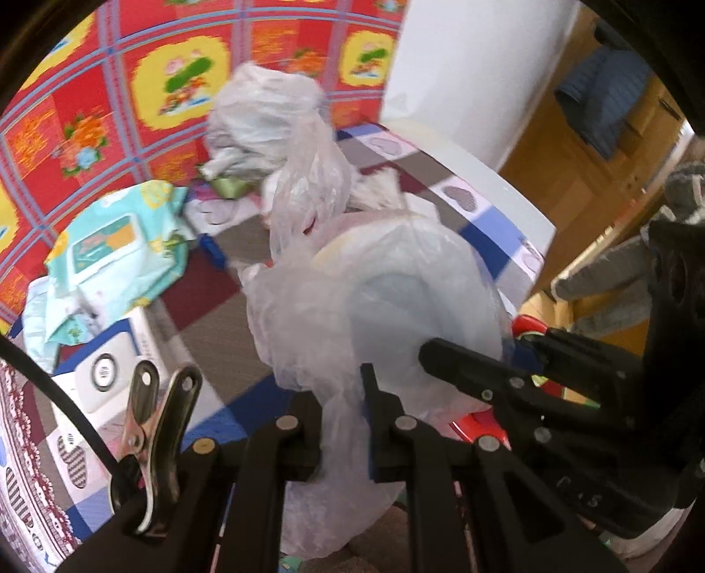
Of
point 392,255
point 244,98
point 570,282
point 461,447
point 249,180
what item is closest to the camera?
point 461,447

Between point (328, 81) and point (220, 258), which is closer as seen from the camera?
point (220, 258)

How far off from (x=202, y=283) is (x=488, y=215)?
1.282 feet

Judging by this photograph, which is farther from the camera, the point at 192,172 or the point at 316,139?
the point at 192,172

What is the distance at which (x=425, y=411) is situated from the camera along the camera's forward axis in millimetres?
135

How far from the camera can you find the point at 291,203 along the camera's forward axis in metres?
0.128

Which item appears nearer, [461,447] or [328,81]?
[461,447]

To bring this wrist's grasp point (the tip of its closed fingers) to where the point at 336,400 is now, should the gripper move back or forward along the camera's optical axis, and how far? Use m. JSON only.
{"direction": "back", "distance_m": 0.039}

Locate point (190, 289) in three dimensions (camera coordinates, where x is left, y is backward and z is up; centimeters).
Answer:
(14.3, -23.0, 1.0)

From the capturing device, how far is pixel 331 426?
0.082m

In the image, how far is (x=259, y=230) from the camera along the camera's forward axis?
0.275m

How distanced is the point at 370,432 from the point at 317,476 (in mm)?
22

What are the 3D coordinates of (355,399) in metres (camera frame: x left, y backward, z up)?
(-0.006, -0.093, -0.036)

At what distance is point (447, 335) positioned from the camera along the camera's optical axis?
120 millimetres

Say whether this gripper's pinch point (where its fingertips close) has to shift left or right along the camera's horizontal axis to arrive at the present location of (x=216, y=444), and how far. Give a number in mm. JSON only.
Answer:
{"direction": "left", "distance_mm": 37}

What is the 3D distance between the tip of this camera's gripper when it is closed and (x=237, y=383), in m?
0.111

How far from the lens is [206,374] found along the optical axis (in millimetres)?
197

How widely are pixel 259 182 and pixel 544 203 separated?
1496 mm

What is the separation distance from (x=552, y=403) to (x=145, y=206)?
358mm

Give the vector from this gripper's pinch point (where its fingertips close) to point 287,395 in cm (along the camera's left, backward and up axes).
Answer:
(4.1, -6.9, -3.9)

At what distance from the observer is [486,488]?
1.88 inches

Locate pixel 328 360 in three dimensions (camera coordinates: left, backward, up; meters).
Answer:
(0.005, -0.100, -0.022)

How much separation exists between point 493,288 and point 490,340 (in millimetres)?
25

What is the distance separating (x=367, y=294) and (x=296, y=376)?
0.141 feet

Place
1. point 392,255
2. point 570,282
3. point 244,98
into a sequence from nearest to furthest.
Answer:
point 392,255
point 244,98
point 570,282

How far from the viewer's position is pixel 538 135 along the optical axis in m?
1.044

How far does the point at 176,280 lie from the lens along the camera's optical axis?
232 mm
